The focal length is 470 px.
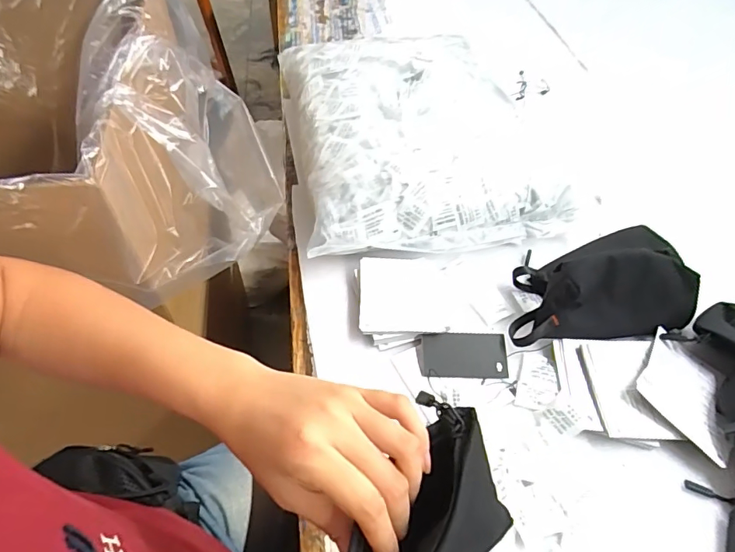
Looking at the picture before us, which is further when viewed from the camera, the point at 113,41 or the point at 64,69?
the point at 64,69

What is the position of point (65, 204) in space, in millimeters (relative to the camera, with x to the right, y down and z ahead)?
(-262, -62, 412)

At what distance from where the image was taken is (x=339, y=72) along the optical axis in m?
0.714

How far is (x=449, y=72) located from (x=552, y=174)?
23.2cm

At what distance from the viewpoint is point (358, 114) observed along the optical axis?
651 mm

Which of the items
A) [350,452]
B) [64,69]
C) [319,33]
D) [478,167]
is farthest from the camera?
[319,33]

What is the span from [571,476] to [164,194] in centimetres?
47.3

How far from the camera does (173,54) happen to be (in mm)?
570

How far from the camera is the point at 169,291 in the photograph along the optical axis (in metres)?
0.490

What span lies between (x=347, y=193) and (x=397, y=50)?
12.70 inches

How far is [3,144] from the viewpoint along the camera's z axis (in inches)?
31.38

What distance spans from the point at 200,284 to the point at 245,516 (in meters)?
0.240

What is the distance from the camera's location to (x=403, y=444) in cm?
24.3

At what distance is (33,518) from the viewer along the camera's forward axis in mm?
195

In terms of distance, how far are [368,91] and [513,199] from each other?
0.262 metres

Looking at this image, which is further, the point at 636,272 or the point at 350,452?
the point at 636,272

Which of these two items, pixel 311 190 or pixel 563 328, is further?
pixel 311 190

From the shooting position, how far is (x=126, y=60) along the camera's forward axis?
0.537m

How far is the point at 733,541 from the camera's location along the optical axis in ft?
1.329

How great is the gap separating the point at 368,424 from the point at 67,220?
1.120 ft

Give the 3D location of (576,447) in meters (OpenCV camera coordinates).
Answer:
(0.201, 0.165, 0.458)

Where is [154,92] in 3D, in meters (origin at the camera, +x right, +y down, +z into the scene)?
(-0.237, -0.204, 0.526)

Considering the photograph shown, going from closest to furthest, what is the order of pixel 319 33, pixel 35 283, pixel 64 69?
pixel 35 283
pixel 64 69
pixel 319 33
